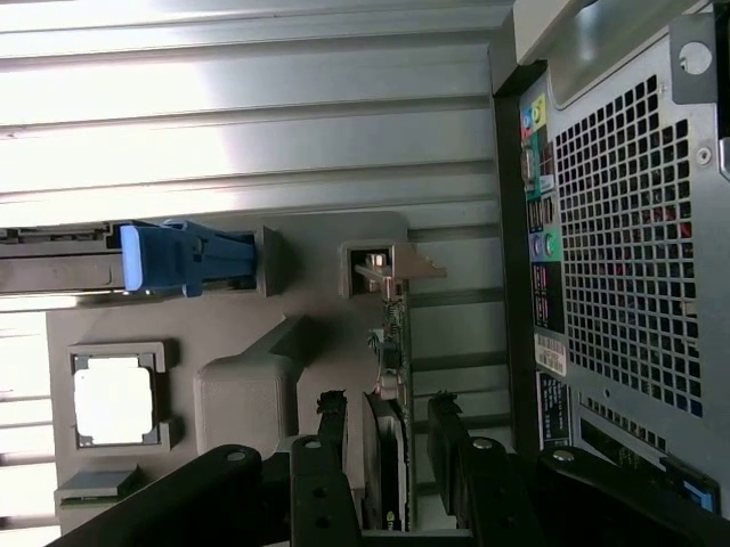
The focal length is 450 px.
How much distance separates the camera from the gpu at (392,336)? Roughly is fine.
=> Approx. 0.22 m.
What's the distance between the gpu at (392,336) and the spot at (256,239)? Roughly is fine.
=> Approx. 0.09 m.
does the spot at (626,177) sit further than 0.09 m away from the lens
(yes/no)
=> Yes.
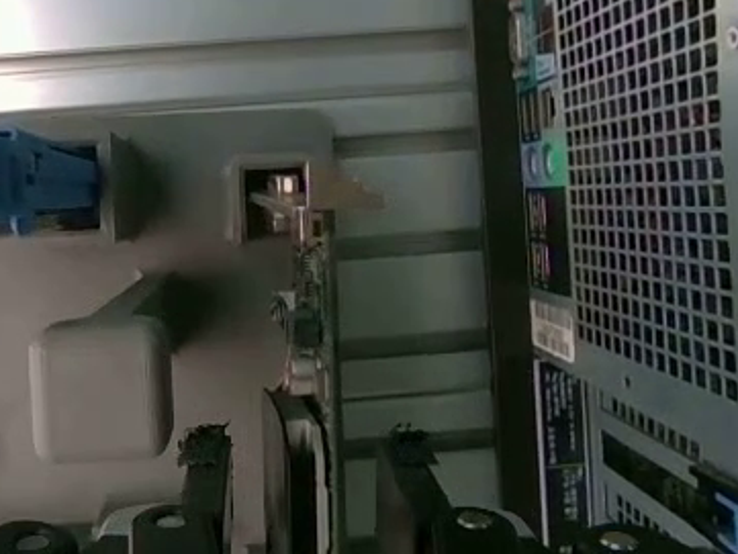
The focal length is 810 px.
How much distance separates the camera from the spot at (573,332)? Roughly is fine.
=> Approx. 0.28 m.
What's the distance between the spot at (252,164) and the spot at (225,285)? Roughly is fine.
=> Approx. 0.06 m.
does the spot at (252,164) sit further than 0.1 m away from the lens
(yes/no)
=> Yes.
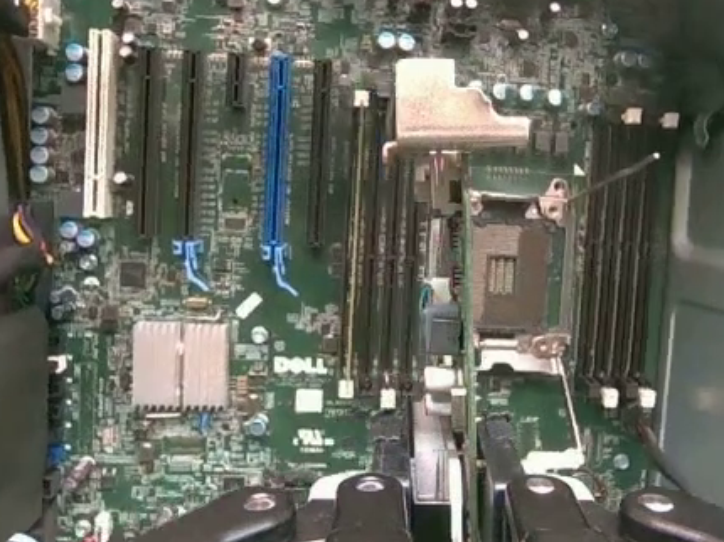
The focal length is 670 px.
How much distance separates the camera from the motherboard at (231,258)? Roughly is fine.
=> Approx. 0.33 m.
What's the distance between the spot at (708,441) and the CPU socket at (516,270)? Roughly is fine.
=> Approx. 0.12 m.
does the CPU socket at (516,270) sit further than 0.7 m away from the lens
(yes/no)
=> No.
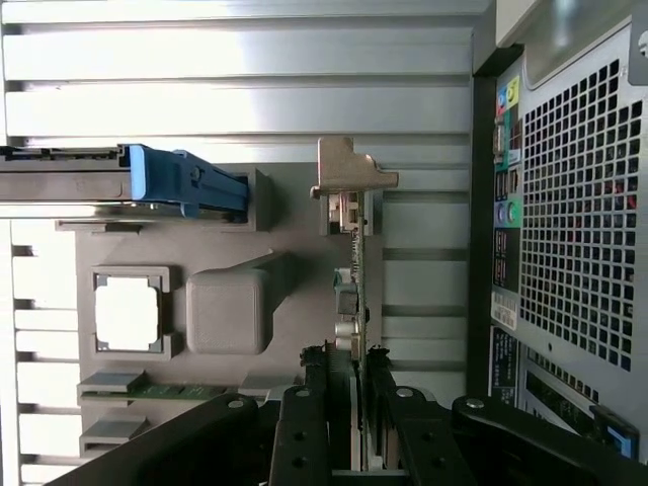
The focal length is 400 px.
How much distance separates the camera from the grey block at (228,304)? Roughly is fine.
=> Approx. 0.14 m.
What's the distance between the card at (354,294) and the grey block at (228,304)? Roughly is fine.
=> Approx. 0.05 m.
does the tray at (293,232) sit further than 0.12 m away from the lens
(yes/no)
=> Yes.
